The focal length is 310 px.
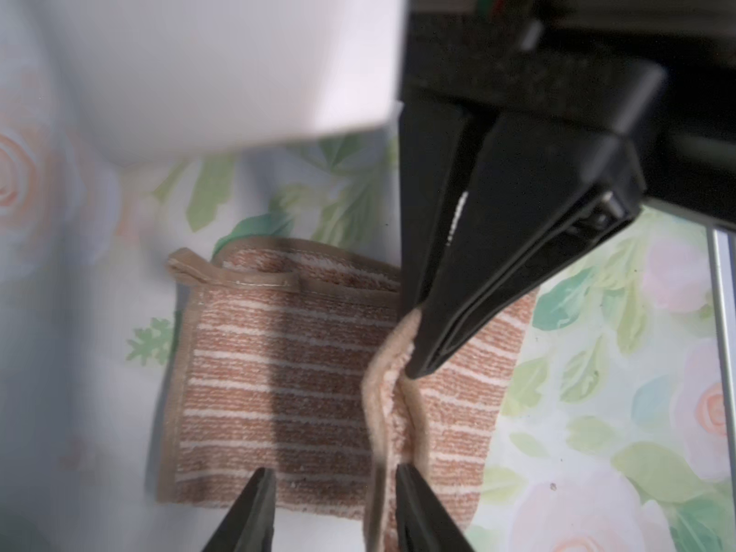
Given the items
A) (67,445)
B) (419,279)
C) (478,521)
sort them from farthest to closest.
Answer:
(478,521) > (67,445) > (419,279)

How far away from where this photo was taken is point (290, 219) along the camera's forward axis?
158mm

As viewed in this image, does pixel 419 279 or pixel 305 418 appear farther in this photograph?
pixel 305 418

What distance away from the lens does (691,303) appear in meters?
0.207

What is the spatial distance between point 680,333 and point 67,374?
33.8 centimetres

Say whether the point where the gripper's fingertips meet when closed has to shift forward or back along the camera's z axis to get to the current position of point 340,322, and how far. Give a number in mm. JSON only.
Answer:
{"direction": "forward", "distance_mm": 60}

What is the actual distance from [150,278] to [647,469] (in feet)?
0.969

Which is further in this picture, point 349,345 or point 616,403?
point 616,403

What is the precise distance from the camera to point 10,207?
5.16 inches

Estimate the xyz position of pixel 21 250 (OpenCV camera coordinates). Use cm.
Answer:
(-16.4, -1.1, 13.1)

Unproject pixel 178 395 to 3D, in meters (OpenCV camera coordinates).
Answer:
(-0.090, 0.053, 0.137)

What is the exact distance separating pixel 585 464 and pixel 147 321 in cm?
25.0

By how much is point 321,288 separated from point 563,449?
0.533ft

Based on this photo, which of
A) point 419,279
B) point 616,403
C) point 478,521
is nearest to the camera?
point 419,279

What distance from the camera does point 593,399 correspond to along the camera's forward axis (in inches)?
7.47

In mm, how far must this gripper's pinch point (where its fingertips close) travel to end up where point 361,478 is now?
67

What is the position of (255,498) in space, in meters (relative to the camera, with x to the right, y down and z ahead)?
(-0.028, 0.052, 0.072)

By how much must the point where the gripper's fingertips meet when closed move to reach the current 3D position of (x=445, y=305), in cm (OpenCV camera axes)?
(3.1, -4.5, -0.1)

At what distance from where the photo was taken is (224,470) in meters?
0.139

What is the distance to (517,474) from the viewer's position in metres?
0.177

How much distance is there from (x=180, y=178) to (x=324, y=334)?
103mm

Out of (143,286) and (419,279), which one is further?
(143,286)

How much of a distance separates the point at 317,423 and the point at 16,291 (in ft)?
0.507

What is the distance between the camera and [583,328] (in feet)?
0.627

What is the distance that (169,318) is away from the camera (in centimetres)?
14.3

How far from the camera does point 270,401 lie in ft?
0.474

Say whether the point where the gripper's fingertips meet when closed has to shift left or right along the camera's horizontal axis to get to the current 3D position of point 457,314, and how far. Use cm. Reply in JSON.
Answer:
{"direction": "right", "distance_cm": 3.4}
